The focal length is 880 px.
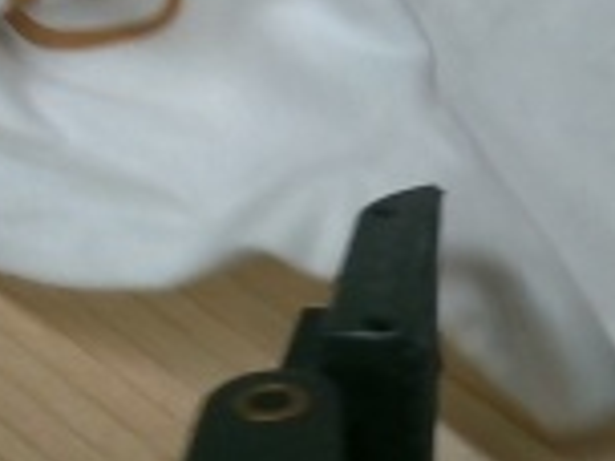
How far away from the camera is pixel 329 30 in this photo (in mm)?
160

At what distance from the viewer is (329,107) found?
156 mm

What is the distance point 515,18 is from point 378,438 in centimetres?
11.5

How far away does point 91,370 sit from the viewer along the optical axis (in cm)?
15.2

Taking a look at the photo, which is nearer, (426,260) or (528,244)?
(426,260)

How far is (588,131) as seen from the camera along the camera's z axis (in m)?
0.155

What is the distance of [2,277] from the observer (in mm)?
160

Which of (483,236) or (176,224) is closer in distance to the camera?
(483,236)

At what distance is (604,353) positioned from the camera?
0.134 meters

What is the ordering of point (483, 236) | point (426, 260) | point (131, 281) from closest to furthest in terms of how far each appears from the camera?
point (426, 260)
point (483, 236)
point (131, 281)

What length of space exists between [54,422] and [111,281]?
0.024m

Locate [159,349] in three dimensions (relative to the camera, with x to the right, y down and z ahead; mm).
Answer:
(-23, 19, 152)

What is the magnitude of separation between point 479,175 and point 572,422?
0.043 meters

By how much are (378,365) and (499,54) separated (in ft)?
0.350

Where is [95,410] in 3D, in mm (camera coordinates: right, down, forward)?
(-33, 29, 150)

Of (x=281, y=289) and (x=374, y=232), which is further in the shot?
(x=281, y=289)

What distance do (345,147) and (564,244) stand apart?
4.1 centimetres

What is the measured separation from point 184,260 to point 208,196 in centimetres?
1.2

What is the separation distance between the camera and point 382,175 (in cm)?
14.8

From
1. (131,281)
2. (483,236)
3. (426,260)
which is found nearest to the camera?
(426,260)

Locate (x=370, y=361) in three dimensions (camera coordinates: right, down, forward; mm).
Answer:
(5, 11, 72)

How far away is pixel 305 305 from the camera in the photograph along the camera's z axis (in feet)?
0.488

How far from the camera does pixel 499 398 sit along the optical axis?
14.1cm
